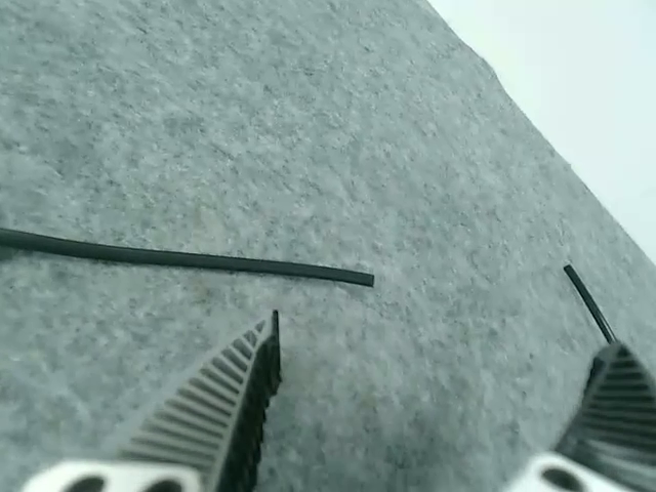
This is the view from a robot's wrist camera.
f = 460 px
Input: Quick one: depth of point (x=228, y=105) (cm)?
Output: Approximately 21.3cm
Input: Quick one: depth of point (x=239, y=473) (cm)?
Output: Approximately 8.4cm
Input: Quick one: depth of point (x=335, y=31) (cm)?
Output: Approximately 28.8cm
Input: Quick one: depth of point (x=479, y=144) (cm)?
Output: Approximately 32.4cm
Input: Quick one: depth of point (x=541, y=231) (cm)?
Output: Approximately 31.9cm
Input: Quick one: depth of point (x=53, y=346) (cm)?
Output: Approximately 13.7cm
